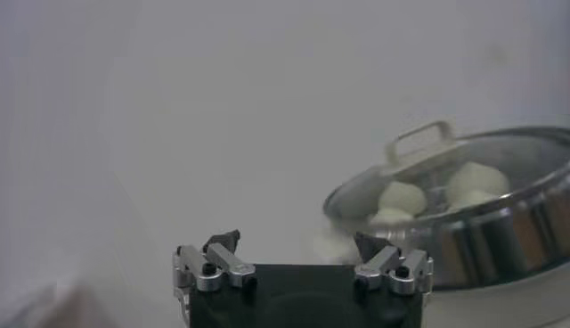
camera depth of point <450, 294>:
26.4 cm.
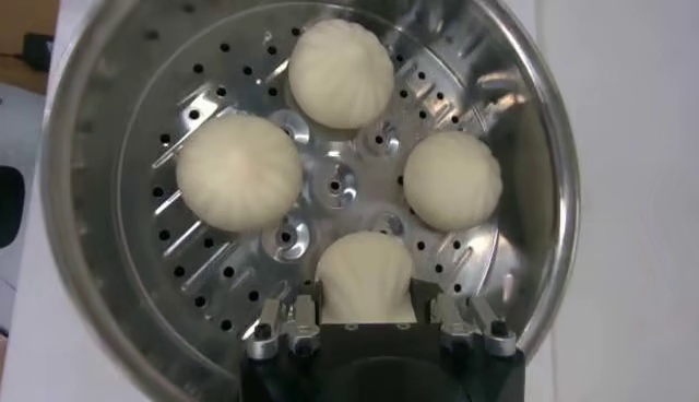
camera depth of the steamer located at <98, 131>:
19.0 cm.
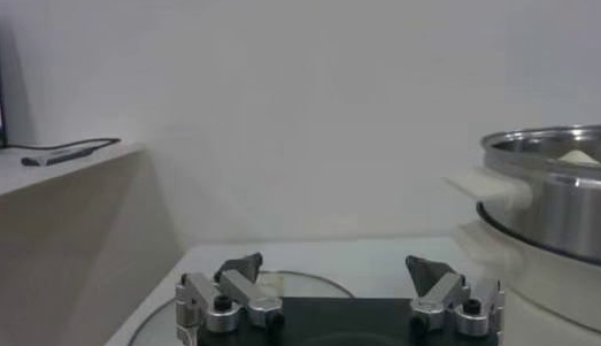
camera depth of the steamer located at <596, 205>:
25.2 cm.
